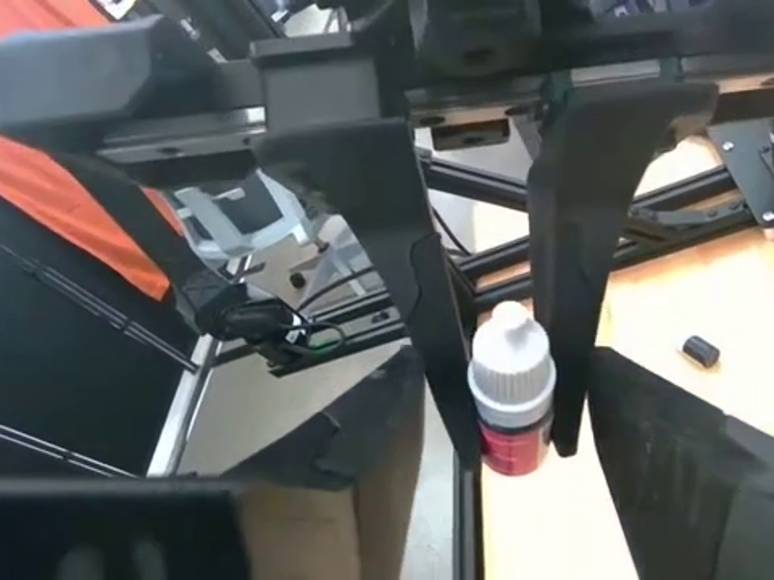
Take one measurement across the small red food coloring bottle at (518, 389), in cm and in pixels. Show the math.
Real size: about 1.9 cm
Edges: (470, 389), (553, 389)
Size in pixels = 553 - 470 = 83 px
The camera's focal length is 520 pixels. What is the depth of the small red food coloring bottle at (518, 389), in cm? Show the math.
Distance = focal length * real size / size in pixels = 520 * 1.9 / 83 = 11.9 cm
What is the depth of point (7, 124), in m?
0.096
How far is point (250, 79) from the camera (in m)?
0.105
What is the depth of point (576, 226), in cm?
11.1
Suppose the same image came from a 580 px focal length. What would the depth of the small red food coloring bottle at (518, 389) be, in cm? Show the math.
Distance = focal length * real size / size in pixels = 580 * 1.9 / 83 = 13.3 cm
